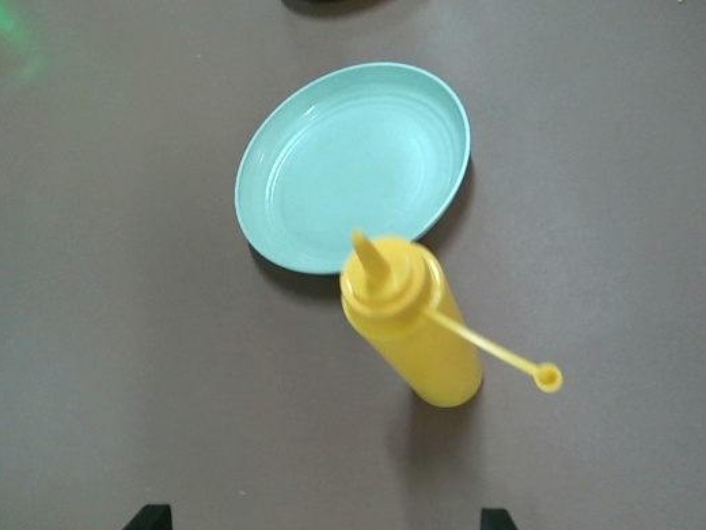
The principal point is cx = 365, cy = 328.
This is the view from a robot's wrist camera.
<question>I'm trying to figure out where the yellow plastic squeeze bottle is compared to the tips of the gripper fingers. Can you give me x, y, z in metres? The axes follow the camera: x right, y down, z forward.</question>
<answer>(0.022, -0.079, 0.051)</answer>
